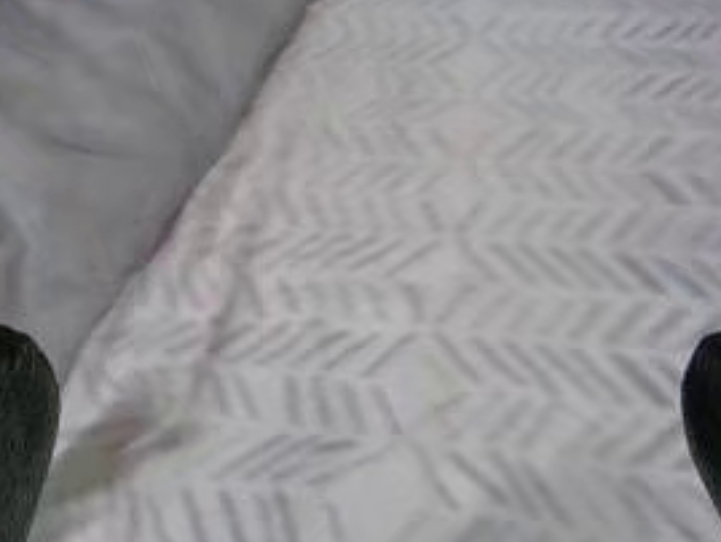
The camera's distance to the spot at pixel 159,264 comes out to 55.5 cm.
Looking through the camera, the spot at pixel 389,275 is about 54.2 cm away.
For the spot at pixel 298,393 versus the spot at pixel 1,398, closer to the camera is the spot at pixel 1,398.
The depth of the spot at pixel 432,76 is 69.4 cm.
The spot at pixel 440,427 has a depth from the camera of 46.0 cm.
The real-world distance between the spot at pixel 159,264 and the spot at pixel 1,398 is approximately 47.5 cm.
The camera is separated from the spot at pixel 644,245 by 55.3 cm.
